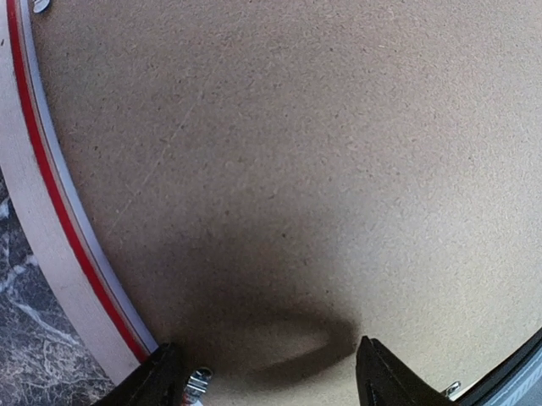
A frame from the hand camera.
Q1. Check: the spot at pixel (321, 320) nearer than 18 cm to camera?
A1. Yes.

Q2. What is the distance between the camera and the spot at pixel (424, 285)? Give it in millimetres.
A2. 98 mm.

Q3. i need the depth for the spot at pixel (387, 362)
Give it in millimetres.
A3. 71 mm.

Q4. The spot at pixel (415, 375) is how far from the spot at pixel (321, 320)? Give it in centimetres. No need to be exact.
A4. 4 cm.

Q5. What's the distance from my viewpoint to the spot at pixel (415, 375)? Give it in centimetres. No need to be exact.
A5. 6 cm.

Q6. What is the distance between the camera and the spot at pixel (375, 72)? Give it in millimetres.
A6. 82 mm.

